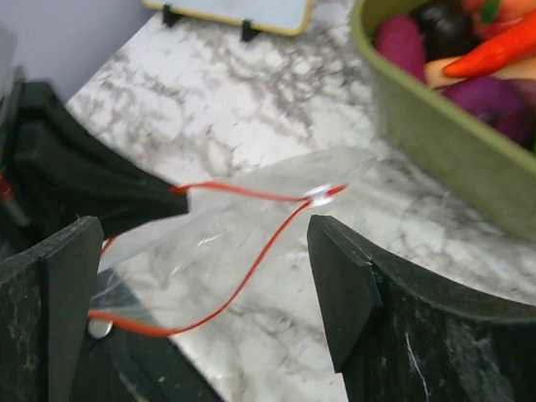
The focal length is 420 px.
1. Would moving the gripper 0.1 meters in its pointing direction leave it still before the carrot at (533,33)? Write 1 for yes and 0 for no.
1
2. For alignment with the carrot at (533,33), is a rightward move of the end effector required? Write 1 for yes and 0 for no.
1
